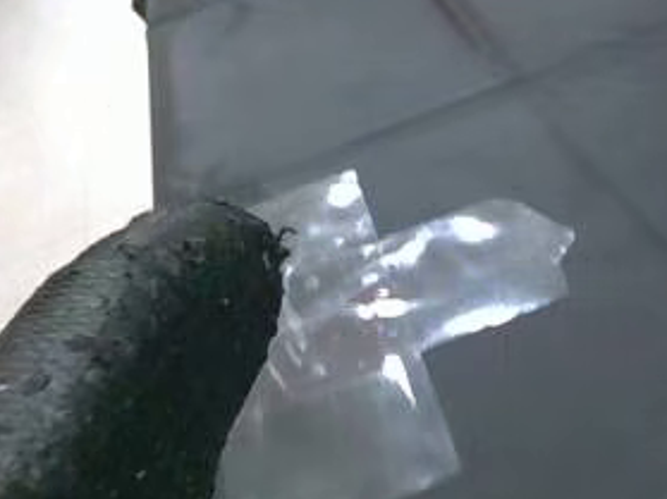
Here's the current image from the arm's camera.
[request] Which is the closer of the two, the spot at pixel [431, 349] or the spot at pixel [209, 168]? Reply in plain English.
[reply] It's the spot at pixel [431, 349].
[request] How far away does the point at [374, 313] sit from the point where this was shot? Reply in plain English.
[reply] I'd estimate 11.3 in.
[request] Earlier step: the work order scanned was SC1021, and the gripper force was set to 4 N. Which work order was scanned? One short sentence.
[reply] The work order scanned was SC1021.
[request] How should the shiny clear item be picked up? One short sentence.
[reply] Pinch it gently by a raised edge, as it looks thin and flexible.
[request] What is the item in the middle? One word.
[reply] Plastic
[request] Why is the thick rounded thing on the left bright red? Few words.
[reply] It isn't red; it's black.
